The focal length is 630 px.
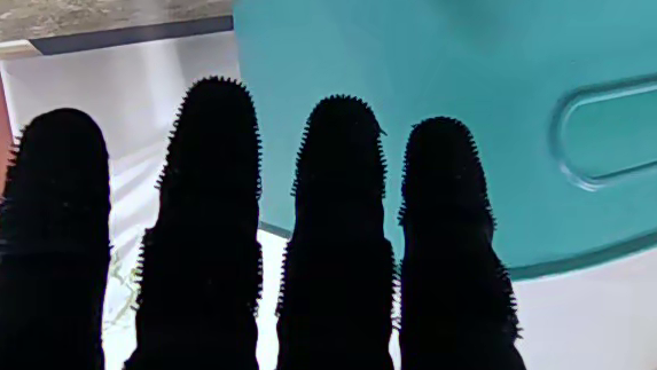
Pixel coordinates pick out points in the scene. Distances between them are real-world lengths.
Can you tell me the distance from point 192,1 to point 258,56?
0.359 feet

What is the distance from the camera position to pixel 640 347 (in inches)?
26.09

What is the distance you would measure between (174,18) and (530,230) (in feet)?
1.113

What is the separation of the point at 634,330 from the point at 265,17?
54.6 cm

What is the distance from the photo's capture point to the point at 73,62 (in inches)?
20.30

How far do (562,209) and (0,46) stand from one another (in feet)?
1.518

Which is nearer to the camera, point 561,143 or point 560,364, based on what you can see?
point 561,143

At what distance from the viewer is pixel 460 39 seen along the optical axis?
19.7 centimetres

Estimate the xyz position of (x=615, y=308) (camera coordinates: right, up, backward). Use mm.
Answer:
(294, -126, -654)

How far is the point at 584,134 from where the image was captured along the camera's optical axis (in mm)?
197

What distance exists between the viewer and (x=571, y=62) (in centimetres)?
19.7

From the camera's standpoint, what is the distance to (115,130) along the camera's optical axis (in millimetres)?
529

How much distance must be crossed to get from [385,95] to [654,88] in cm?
8.9

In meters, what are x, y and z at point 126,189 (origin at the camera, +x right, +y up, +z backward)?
(-0.172, -0.003, -0.536)

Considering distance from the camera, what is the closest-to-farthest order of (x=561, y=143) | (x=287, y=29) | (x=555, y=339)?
(x=561, y=143) < (x=287, y=29) < (x=555, y=339)

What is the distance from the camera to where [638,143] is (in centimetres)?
20.5

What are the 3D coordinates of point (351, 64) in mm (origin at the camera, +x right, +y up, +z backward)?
(8, 45, -232)

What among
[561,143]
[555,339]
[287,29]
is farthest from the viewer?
[555,339]

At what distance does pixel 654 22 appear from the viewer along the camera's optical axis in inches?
8.33

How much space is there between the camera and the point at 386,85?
21.3 cm

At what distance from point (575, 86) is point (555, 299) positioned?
0.486 metres

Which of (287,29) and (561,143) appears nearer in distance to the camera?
(561,143)
